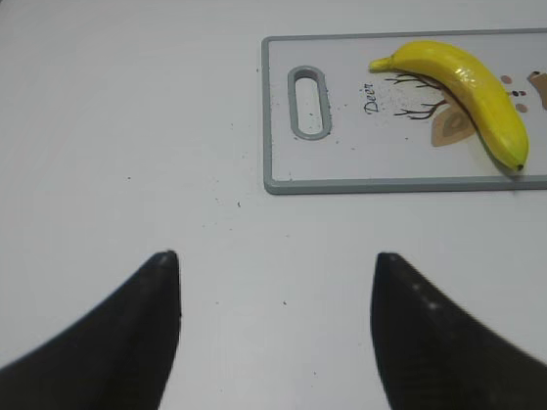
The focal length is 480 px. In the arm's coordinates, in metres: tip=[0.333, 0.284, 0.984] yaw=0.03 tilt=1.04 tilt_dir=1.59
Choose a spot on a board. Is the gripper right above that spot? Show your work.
Board: pixel (383, 131)
Going straight down, the gripper lands: below the picture
Error right in the picture ~ 0.112 m
Error up in the picture ~ 0.260 m
Picture right, in the arm's axes = (cos(yaw), sin(yaw)) = (cos(0.03), sin(0.03)) = (1.000, 0.030)
Picture up, in the arm's axes = (-sin(yaw), cos(yaw)) = (-0.030, 1.000)
Move = error right * picture right + error up * picture up = 0.112 * (1.000, 0.030) + 0.260 * (-0.030, 1.000) = (0.104, 0.263) m
Goal = tip + move = (0.333, 0.284) + (0.104, 0.263) = (0.437, 0.547) m
Length of the move = sqrt(0.104**2 + 0.263**2) = 0.283 m
Lined up (within 0.02 m)? 0.283 >= 0.02, so no
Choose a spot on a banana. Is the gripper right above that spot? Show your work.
Banana: pixel (480, 92)
Going straight down, the gripper lands: below the picture
Error right in the picture ~ 0.199 m
Error up in the picture ~ 0.281 m
Picture right, in the arm's axes = (cos(yaw), sin(yaw)) = (cos(0.03), sin(0.03)) = (1.000, 0.030)
Picture up, in the arm's axes = (-sin(yaw), cos(yaw)) = (-0.030, 1.000)
Move = error right * picture right + error up * picture up = 0.199 * (1.000, 0.030) + 0.281 * (-0.030, 1.000) = (0.191, 0.287) m
Goal = tip + move = (0.333, 0.284) + (0.191, 0.287) = (0.524, 0.571) m
Length of the move = sqrt(0.191**2 + 0.287**2) = 0.345 m
Lined up (within 0.02 m)? 0.345 >= 0.02, so no
